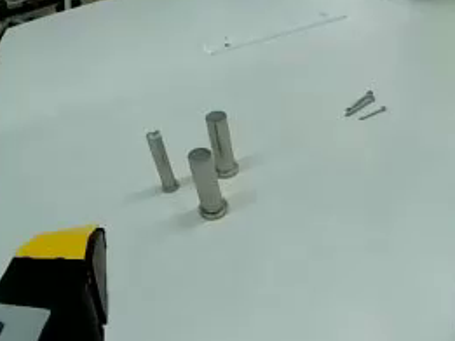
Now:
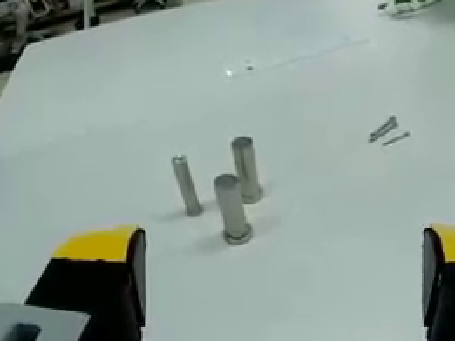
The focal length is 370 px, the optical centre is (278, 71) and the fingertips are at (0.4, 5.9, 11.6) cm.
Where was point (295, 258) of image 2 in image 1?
[270, 232]
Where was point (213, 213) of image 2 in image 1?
[188, 188]
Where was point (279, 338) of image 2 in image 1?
[255, 313]
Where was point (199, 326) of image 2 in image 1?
[175, 302]
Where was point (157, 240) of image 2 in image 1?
[126, 227]
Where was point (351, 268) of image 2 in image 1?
[327, 243]
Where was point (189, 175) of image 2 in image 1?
[164, 151]
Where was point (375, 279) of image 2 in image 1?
[353, 254]
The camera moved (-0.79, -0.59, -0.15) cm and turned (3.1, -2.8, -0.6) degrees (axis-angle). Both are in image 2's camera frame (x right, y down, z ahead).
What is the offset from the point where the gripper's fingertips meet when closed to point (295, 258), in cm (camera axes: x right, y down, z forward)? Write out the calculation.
Same point in image 1: (270, 232)
Lens distortion: too large to triangulate
Depth ≈ 27.4 cm
Right of the camera ≈ 1.4 cm
Down from the camera ≈ 15.3 cm
From the fingertips = (right, down, depth) − fingertips = (1.4, 15.3, 27.4) − (0.4, 5.9, 11.6) = (1.0, 9.4, 15.8) cm
Between the fingers? no
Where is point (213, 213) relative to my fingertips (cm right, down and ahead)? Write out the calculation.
Same point in image 1: (188, 188)
Lens distortion: too large to triangulate
Depth ≈ 32.9 cm
Right of the camera ≈ -6.1 cm
Down from the camera ≈ 13.5 cm
From the fingertips = (right, down, depth) − fingertips = (-6.1, 13.5, 32.9) − (0.4, 5.9, 11.6) = (-6.5, 7.6, 21.3) cm
Between the fingers? no
